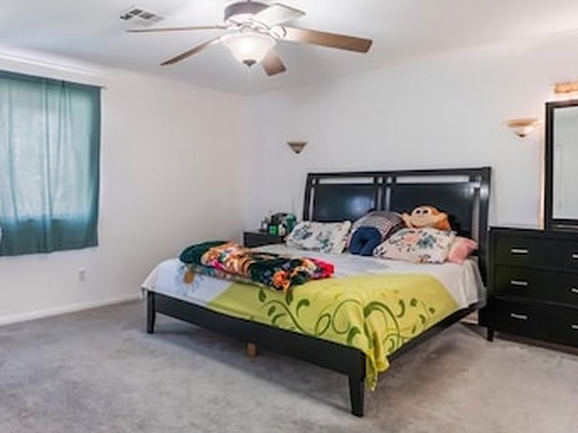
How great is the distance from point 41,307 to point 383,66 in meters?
4.12

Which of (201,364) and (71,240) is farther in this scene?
(71,240)

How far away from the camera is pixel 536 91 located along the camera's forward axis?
4150mm

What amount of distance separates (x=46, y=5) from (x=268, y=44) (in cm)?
163

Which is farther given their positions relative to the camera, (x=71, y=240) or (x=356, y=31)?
(x=71, y=240)

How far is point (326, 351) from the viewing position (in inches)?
110

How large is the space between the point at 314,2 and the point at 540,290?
2709mm

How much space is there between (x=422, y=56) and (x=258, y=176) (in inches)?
102

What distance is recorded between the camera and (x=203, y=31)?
145 inches

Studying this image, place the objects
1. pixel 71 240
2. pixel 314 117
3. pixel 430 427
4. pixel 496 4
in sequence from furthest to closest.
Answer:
pixel 314 117
pixel 71 240
pixel 496 4
pixel 430 427

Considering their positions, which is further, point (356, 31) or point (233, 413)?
point (356, 31)

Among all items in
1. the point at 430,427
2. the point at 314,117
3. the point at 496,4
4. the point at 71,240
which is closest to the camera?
the point at 430,427

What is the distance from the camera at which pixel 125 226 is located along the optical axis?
5075 mm

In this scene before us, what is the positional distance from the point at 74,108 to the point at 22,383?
8.70 ft

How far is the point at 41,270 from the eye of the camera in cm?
442

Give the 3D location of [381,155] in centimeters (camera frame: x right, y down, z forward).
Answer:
(98, -66, 511)

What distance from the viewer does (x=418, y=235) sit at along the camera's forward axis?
4221 millimetres

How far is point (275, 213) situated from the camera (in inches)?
236

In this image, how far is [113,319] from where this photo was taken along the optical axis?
4372 mm

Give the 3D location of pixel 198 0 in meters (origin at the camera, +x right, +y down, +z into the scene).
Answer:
(-0.61, -1.43, 3.06)

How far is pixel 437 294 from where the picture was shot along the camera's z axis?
3.41m

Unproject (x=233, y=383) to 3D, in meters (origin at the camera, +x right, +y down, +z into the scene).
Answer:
(-0.36, 1.06, 3.06)

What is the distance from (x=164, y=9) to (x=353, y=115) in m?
2.65
